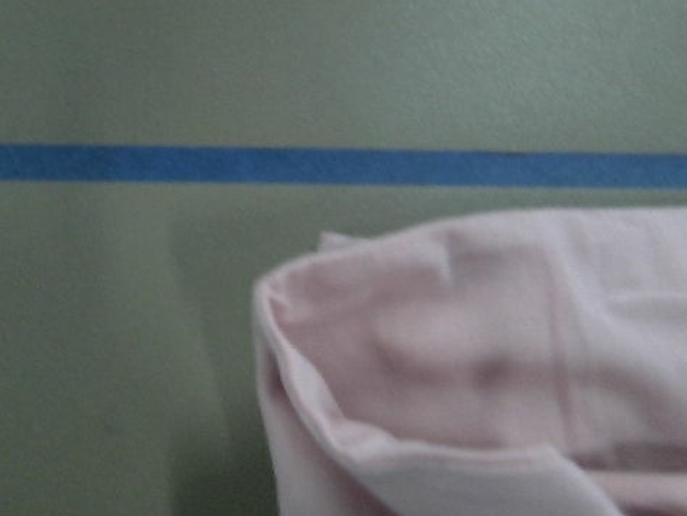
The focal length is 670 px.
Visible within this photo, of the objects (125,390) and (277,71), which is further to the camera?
(277,71)

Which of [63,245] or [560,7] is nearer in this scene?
[63,245]

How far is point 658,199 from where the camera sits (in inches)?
7.59

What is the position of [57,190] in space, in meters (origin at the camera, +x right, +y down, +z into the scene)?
(-0.079, -0.019, 0.183)

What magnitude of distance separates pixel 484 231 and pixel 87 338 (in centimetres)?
10.9

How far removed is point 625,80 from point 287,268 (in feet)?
0.371

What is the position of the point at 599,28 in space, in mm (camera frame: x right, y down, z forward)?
(75, -68, 204)

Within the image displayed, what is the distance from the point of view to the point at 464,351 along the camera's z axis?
17.5cm

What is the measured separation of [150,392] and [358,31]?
11.7 cm

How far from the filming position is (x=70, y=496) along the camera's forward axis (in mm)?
166

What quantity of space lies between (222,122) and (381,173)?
0.047 m

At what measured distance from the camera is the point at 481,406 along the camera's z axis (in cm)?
17.4

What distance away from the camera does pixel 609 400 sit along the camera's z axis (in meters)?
0.175

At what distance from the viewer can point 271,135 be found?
190 mm

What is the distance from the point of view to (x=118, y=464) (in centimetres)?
16.8

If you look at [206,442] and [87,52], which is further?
[87,52]

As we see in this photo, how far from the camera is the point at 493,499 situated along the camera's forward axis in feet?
0.492

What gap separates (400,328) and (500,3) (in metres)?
0.102

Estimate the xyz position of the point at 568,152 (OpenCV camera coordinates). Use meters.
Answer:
(0.063, -0.030, 0.194)

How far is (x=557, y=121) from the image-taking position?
0.645 ft

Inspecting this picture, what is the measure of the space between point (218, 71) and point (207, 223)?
4.5cm
